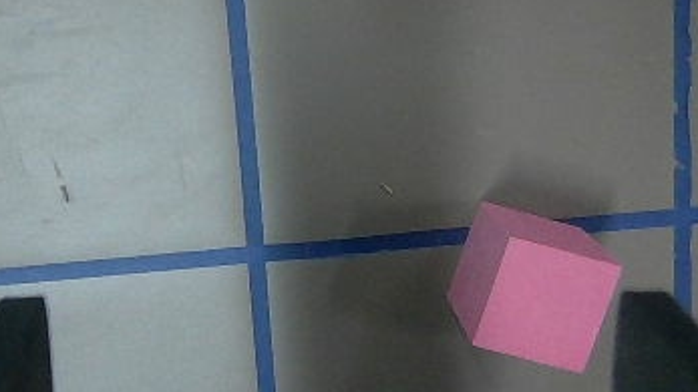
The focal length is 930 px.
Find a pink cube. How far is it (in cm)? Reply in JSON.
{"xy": [536, 282], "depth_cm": 46.7}
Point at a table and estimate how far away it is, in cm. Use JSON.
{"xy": [7, 7], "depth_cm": 50.1}
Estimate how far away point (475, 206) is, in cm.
51.7
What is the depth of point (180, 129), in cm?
51.1
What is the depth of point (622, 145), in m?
0.510
